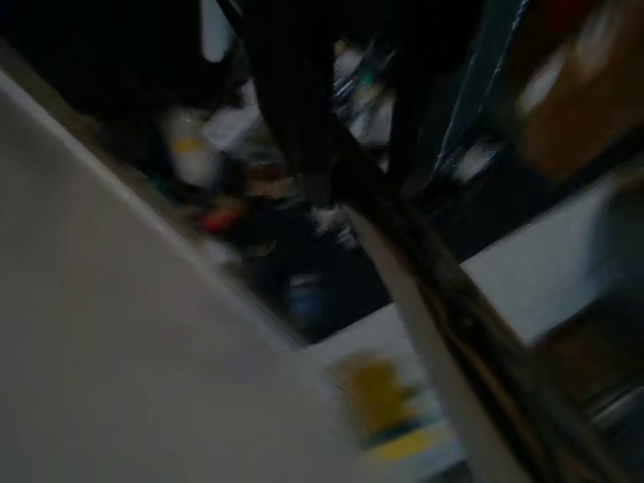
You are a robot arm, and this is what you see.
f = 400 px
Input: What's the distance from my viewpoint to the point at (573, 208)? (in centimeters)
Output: 101.1
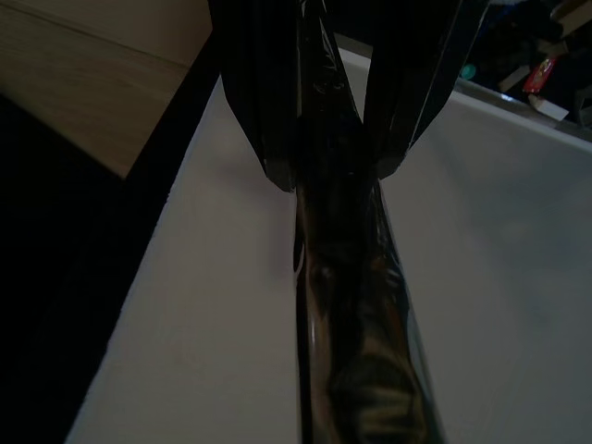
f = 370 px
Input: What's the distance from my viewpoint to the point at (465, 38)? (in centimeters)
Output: 6.4
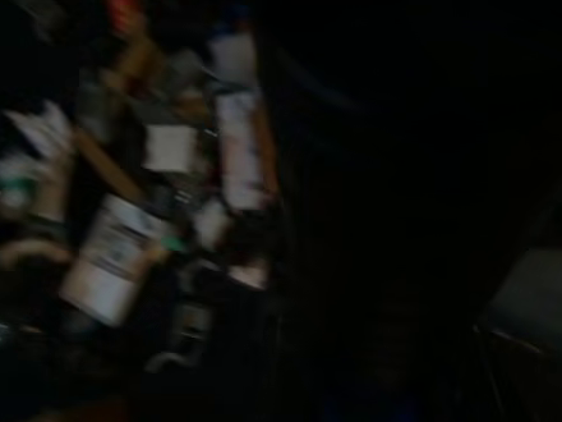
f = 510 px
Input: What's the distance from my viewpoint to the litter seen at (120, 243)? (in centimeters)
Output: 72.7
